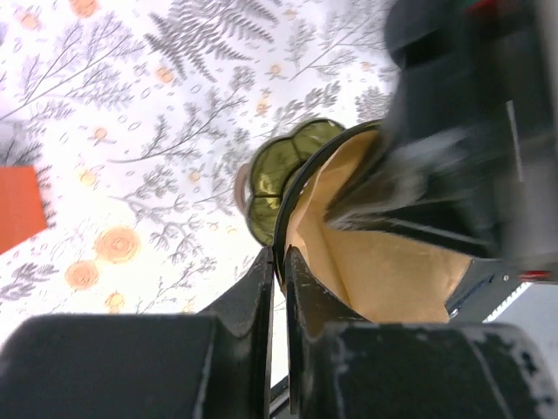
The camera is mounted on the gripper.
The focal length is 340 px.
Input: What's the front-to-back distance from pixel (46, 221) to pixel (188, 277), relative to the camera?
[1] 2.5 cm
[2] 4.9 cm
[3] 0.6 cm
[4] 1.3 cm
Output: [2]
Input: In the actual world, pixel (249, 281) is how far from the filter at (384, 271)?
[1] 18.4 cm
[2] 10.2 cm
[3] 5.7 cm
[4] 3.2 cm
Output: [2]
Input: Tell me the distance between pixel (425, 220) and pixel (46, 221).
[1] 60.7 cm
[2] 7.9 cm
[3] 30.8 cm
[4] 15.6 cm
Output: [3]
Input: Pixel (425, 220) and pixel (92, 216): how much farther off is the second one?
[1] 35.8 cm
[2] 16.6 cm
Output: [2]
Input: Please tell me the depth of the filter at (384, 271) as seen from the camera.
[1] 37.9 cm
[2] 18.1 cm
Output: [2]
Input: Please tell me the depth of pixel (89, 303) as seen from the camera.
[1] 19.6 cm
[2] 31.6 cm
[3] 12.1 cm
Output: [2]
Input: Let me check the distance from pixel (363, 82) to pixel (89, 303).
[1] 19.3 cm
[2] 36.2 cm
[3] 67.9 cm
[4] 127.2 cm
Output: [2]
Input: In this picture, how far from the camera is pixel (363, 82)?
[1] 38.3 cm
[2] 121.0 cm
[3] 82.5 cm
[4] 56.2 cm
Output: [1]
